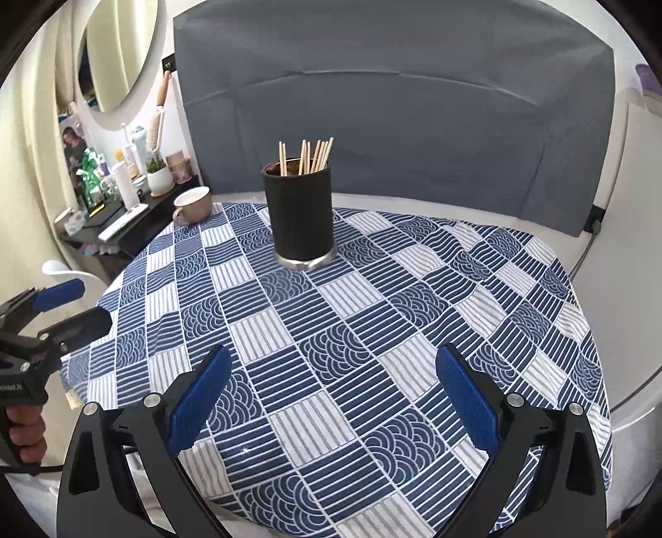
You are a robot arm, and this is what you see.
What width must the gripper clear to close on the dark holder @ [300, 200]? Measure in centimetres. Round it. Digits only.
10
What distance is the beige mug @ [194, 204] from the camera at? Measure in centimetres. Round it. Digits only.
54
